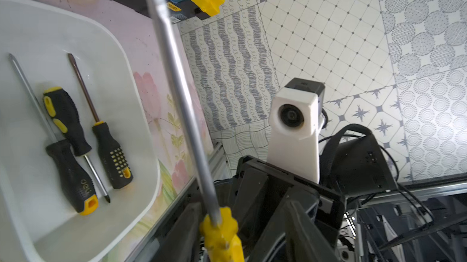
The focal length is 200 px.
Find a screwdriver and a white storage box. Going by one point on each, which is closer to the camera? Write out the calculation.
Screwdriver: at (109, 151), depth: about 28.2 cm
White storage box: at (40, 233), depth: about 20.6 cm
Compare the depths: 20.6 < 28.2
Closer: white storage box
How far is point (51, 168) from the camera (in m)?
0.229
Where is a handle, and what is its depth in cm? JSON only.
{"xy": [58, 103], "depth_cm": 23.2}
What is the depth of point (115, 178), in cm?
28.2
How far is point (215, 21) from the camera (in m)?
0.702
